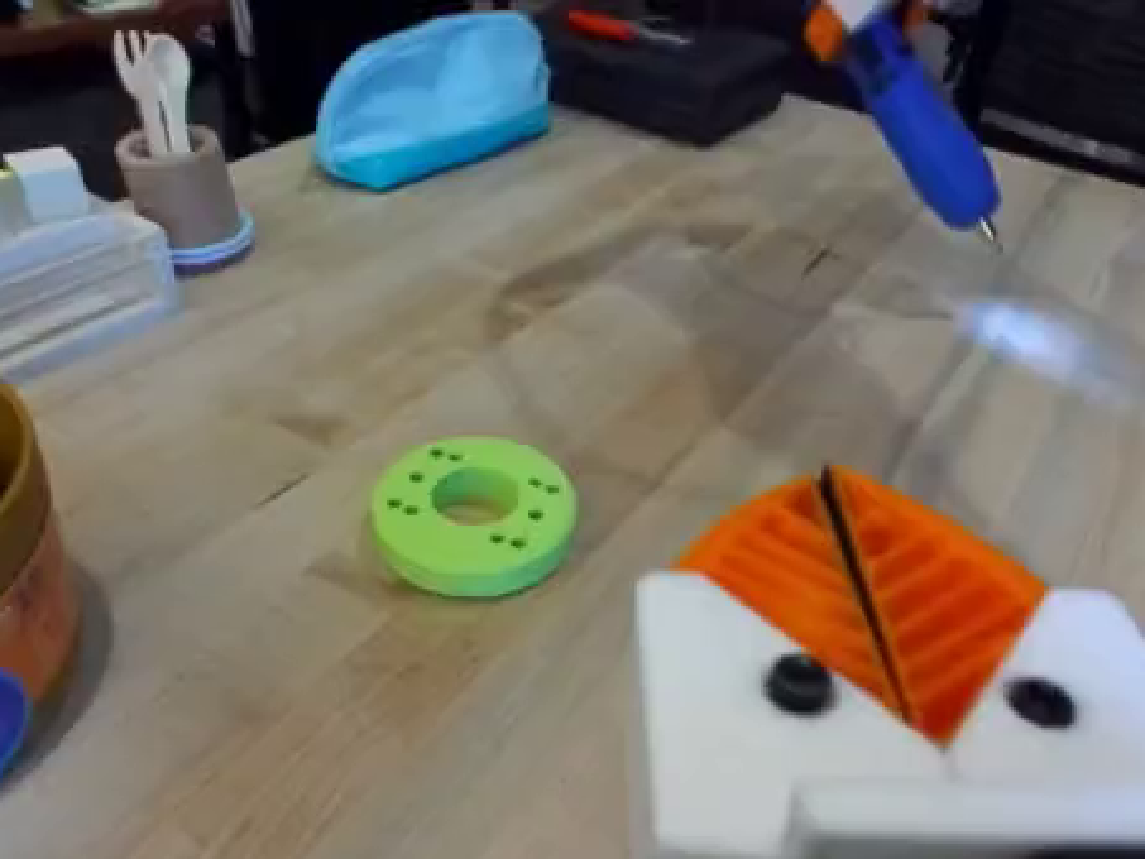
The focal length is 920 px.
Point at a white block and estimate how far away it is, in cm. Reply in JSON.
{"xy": [46, 168], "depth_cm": 48.2}
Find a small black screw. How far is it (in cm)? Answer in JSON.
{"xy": [792, 698], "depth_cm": 10.6}
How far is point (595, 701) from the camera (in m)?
0.344
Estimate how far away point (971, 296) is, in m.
0.624
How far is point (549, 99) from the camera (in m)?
0.860
